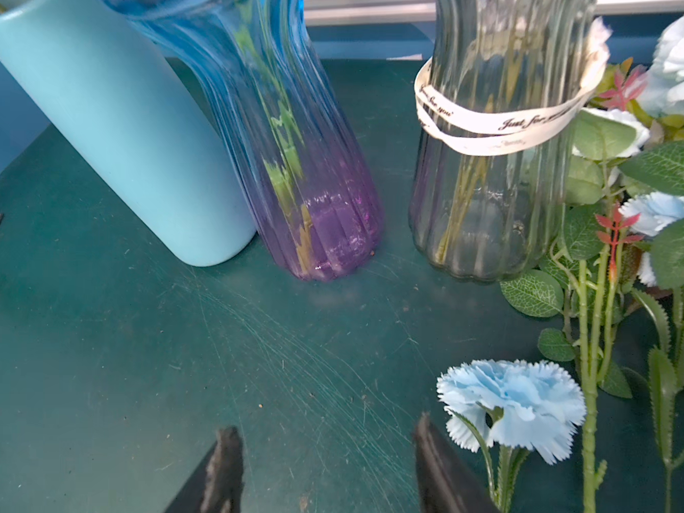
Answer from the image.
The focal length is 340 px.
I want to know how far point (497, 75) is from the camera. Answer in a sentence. I'd estimate 0.157 meters.
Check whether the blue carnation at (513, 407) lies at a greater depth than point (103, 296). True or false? false
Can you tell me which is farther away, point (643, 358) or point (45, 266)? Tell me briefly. Probably point (45, 266).
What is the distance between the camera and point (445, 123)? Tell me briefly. Roughly 0.184 meters.
